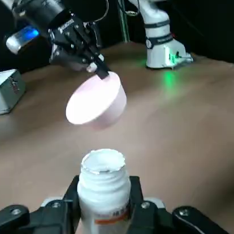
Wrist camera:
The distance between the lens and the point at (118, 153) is 13.9 centimeters.
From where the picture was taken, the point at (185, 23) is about 106.2 centimeters away.
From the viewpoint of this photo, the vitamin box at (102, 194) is 12.4 centimeters away.
